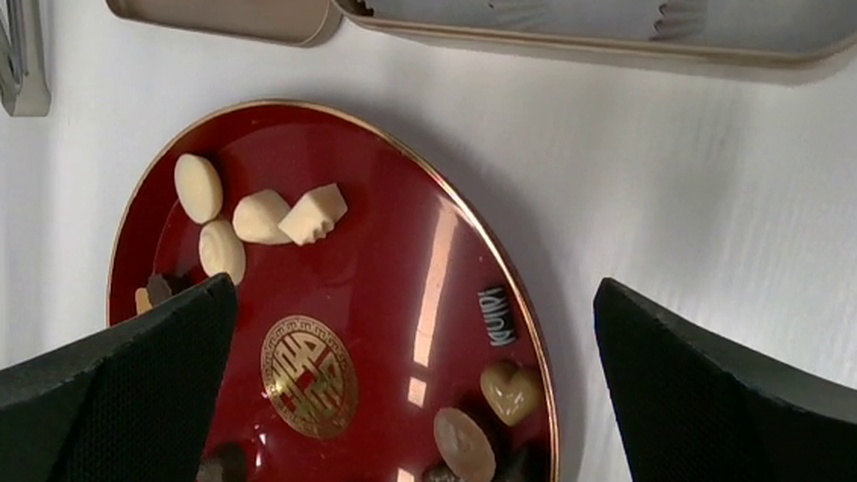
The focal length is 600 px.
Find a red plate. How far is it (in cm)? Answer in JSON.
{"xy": [393, 282], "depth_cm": 29.4}
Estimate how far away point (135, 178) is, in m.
0.393
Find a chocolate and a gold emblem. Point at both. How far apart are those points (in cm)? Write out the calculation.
Chocolate: pixel (493, 302), depth ≈ 25.9 cm
Gold emblem: pixel (305, 363), depth ≈ 33.0 cm
Gap in the image plane ≈ 10.5 cm
Depth gap = 33.0 − 25.9 = 7.1 cm
Distance = √(gap in the image plane² + depth gap²) = √(10.5² + 7.1²) = 12.7 cm
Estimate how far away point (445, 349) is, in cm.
28.3
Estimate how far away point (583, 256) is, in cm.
24.8
